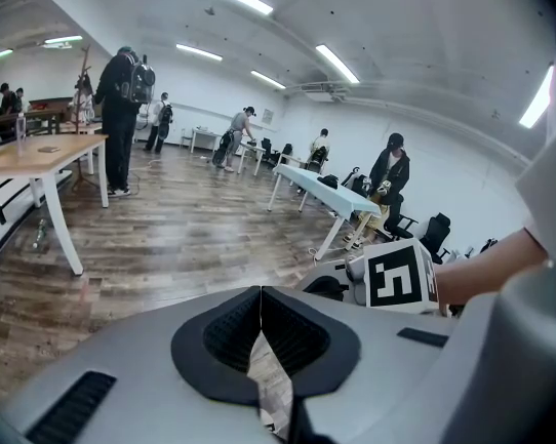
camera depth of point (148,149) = 3.04 meters.
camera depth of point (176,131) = 4.09 meters.
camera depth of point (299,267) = 1.55 meters.
